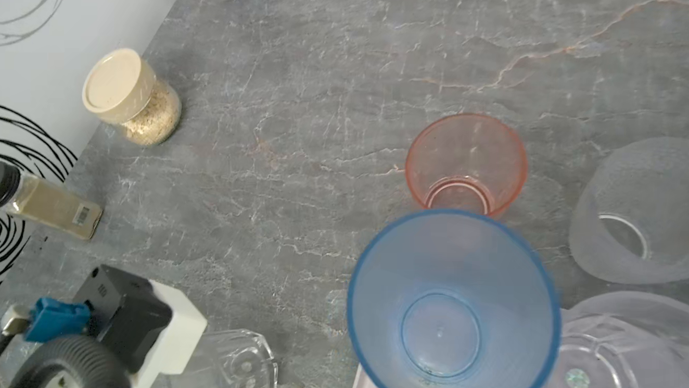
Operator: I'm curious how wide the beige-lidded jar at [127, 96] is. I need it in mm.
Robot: Approximately 70 mm
